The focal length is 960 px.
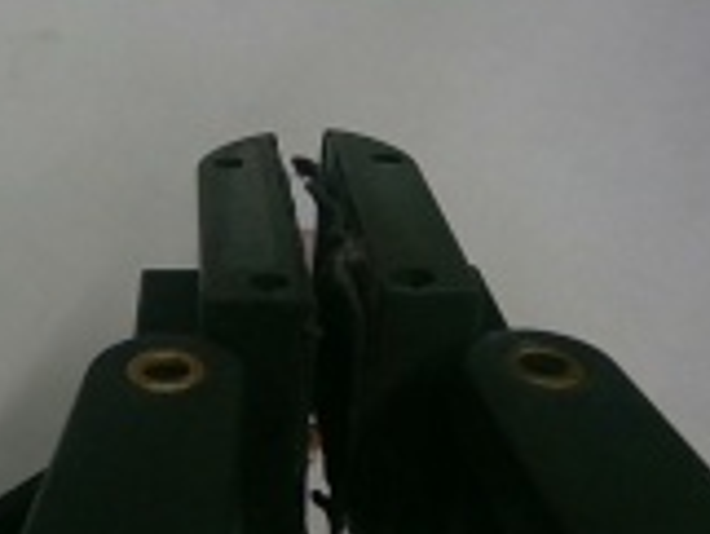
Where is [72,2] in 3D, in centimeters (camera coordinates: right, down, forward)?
(-5.9, -5.6, 19.2)

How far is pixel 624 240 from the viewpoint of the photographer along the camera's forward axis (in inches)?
7.28

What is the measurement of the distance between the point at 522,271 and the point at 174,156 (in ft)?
0.22

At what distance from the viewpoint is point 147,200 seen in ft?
0.57

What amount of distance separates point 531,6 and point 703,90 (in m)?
0.04

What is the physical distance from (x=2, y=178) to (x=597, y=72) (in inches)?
4.76

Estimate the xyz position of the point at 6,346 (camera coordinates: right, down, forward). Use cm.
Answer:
(-5.9, 1.4, 15.8)

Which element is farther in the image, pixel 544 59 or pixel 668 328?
pixel 544 59

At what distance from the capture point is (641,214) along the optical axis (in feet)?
0.62

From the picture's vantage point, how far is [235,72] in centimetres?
19.0

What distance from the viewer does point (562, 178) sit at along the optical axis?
189 millimetres

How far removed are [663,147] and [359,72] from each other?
61mm

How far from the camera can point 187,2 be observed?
196 millimetres

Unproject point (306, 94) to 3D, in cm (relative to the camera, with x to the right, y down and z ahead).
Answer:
(-1.0, -3.4, 19.0)

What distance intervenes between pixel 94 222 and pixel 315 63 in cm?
5.6

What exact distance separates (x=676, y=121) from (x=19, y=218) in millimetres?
129

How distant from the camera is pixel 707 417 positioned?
0.563 ft

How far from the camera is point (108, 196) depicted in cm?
17.3

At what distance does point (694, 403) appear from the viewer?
17.2cm
